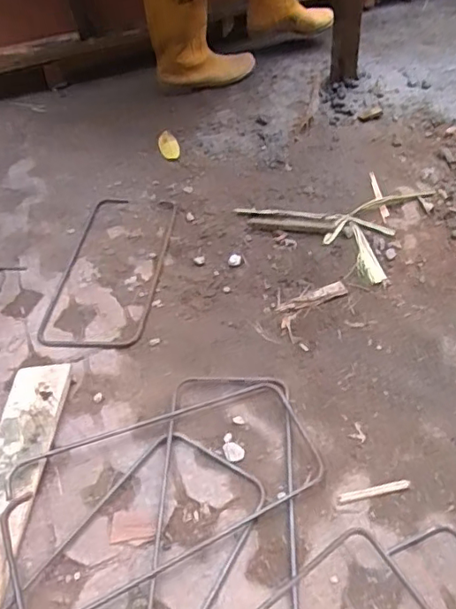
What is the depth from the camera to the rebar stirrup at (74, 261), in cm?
98.7
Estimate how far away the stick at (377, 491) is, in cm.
66.9
